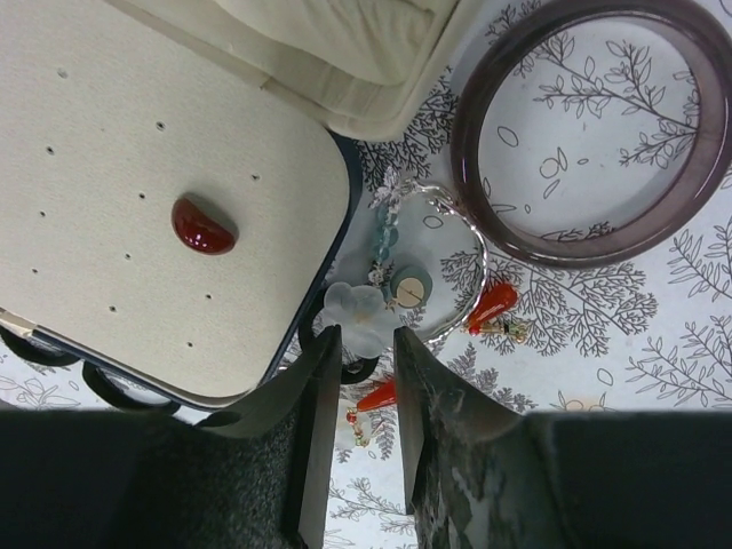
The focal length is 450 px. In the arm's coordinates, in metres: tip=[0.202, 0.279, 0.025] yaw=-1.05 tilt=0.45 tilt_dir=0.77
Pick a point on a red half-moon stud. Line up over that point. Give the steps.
Red half-moon stud: at (204, 225)
Where the gripper would land: (370, 324)
Gap right in the image: about -0.039 m
Gap up in the image: about 0.044 m
Image right, in the arm's axes = (cos(yaw), sin(yaw)) = (cos(-1.05), sin(-1.05)) = (0.498, -0.867)
Image up, in the arm's axes = (-sin(yaw), cos(yaw)) = (0.867, 0.498)
Move = gap right * image right + gap up * image up = -0.039 * (0.498, -0.867) + 0.044 * (0.867, 0.498) = (0.019, 0.056) m
New position = tip + move = (0.202, 0.279) + (0.019, 0.056) = (0.221, 0.335) m
Length of the move = sqrt(0.019^2 + 0.056^2) = 0.059 m
Already lined up (within 0.02 m)? 0.059 >= 0.02, so no
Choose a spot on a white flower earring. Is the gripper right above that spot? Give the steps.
White flower earring: at (360, 318)
Where the gripper would land: (370, 324)
Gap right in the image: about -0.003 m
Gap up in the image: about 0.002 m
Image right, in the arm's axes = (cos(yaw), sin(yaw)) = (cos(-1.05), sin(-1.05)) = (0.498, -0.867)
Image up, in the arm's axes = (-sin(yaw), cos(yaw)) = (0.867, 0.498)
Move = gap right * image right + gap up * image up = -0.003 * (0.498, -0.867) + 0.002 * (0.867, 0.498) = (0.000, 0.004) m
New position = tip + move = (0.202, 0.279) + (0.000, 0.004) = (0.202, 0.283) m
Length of the move = sqrt(0.000^2 + 0.004^2) = 0.004 m
Lined up (within 0.02 m)? 0.004 < 0.02, so yes
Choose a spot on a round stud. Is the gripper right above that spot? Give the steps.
Round stud: at (410, 286)
Where the gripper would land: (370, 324)
Gap right in the image: about 0.013 m
Gap up in the image: about 0.012 m
Image right, in the arm's axes = (cos(yaw), sin(yaw)) = (cos(-1.05), sin(-1.05)) = (0.498, -0.867)
Image up, in the arm's axes = (-sin(yaw), cos(yaw)) = (0.867, 0.498)
Move = gap right * image right + gap up * image up = 0.013 * (0.498, -0.867) + 0.012 * (0.867, 0.498) = (0.017, -0.005) m
New position = tip + move = (0.202, 0.279) + (0.017, -0.005) = (0.219, 0.274) m
Length of the move = sqrt(0.017^2 + (-0.005)^2) = 0.018 m
Lined up (within 0.02 m)? 0.018 < 0.02, so yes
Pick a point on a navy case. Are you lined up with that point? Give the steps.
Navy case: at (114, 137)
Where the gripper would land: (370, 324)
Gap right in the image: about -0.062 m
Gap up in the image: about 0.065 m
Image right, in the arm's axes = (cos(yaw), sin(yaw)) = (cos(-1.05), sin(-1.05)) = (0.498, -0.867)
Image up, in the arm's axes = (-sin(yaw), cos(yaw)) = (0.867, 0.498)
Move = gap right * image right + gap up * image up = -0.062 * (0.498, -0.867) + 0.065 * (0.867, 0.498) = (0.025, 0.086) m
New position = tip + move = (0.202, 0.279) + (0.025, 0.086) = (0.227, 0.365) m
Length of the move = sqrt(0.025^2 + 0.086^2) = 0.090 m
Lined up (within 0.02 m)? 0.090 >= 0.02, so no
